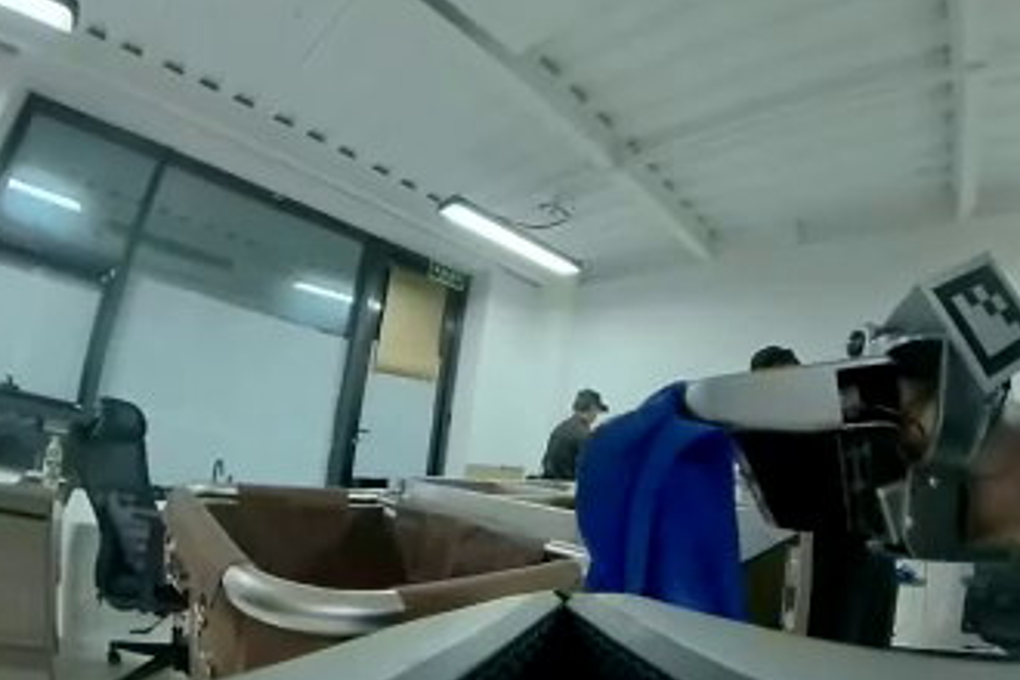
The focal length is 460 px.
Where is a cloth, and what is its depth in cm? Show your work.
Pixel: (653, 499)
Edge pixels: (578, 510), (732, 500)
Size in pixels = sqrt((732 - 578)^2 + (510 - 500)^2) = 154 px
Real size: about 7.0 cm
Depth = focal length * real size / size in pixels = 460 * 7.0 / 154 = 20.9 cm
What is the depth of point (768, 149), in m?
2.670
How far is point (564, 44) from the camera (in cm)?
205.0
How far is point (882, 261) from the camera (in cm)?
305.5
